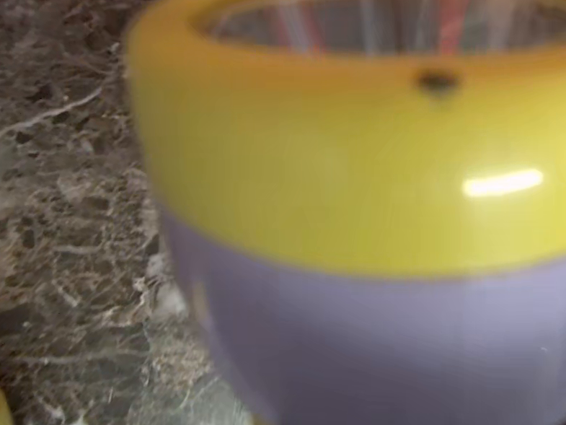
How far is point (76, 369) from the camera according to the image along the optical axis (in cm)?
19.7

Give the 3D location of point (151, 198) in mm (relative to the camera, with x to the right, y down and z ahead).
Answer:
(-43, -6, 187)

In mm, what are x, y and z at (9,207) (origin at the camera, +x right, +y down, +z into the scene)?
(-85, -3, 185)

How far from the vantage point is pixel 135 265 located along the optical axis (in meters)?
0.191

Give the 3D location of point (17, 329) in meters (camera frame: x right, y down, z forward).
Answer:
(-0.084, 0.035, 0.193)

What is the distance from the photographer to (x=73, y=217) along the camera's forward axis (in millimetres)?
187

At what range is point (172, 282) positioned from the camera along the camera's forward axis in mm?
193

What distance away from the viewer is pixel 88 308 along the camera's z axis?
193 mm

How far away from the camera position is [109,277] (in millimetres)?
191

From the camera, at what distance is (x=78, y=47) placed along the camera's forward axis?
0.176 m

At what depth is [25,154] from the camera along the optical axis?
0.182 metres

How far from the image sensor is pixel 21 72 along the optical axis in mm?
177
